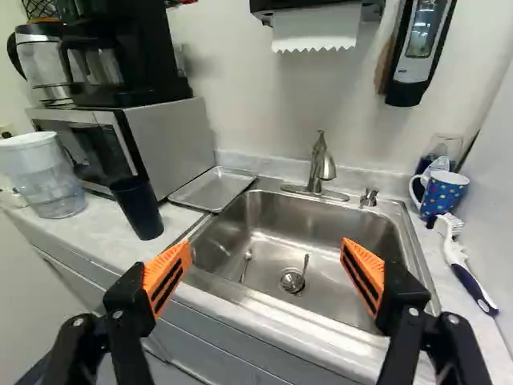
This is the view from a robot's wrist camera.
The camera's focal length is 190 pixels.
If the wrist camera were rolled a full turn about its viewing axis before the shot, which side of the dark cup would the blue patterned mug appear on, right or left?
right
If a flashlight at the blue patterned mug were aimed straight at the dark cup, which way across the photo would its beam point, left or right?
left
